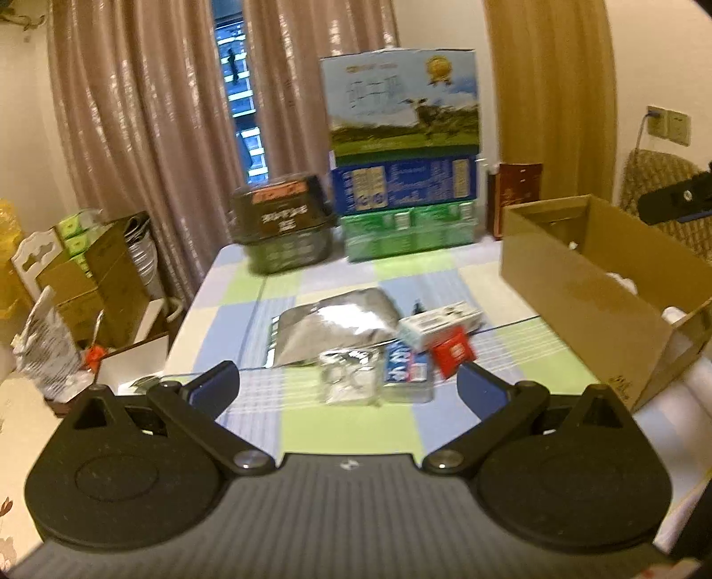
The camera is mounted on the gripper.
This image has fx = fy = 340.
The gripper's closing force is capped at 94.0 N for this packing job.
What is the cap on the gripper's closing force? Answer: 94.0 N
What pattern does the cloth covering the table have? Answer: It has a checked pattern of pale blue, green and white.
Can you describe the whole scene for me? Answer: A table in a room holds a few small packaged items in the middle, with stacked cartons and a dark-lidded container behind them. An open cardboard box sits on the right, and more boxes and bags are off to the left. Curtains hang in the background, and black gripper parts are visible at the bottom of the view.
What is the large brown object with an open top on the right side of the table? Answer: It is an open cardboard box.
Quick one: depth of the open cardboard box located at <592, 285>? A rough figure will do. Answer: About 31 cm.
